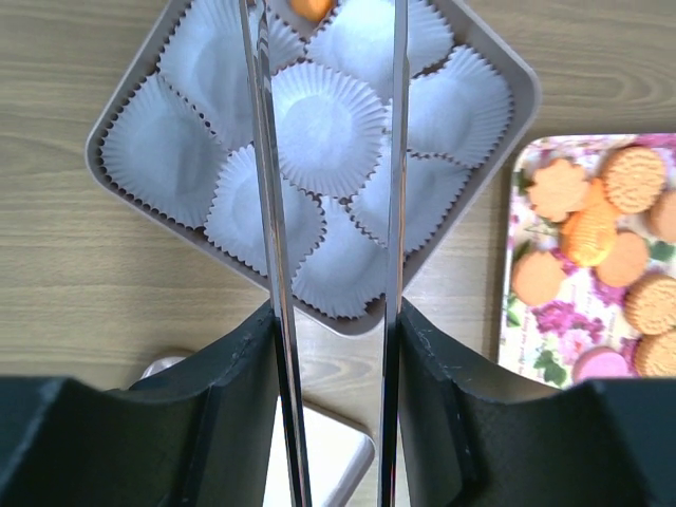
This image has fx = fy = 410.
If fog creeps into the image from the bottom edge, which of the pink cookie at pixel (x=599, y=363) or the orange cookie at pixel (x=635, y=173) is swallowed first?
the pink cookie
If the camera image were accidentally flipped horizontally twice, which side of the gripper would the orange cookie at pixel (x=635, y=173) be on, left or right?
right
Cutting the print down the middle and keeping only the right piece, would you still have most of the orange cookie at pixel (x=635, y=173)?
yes
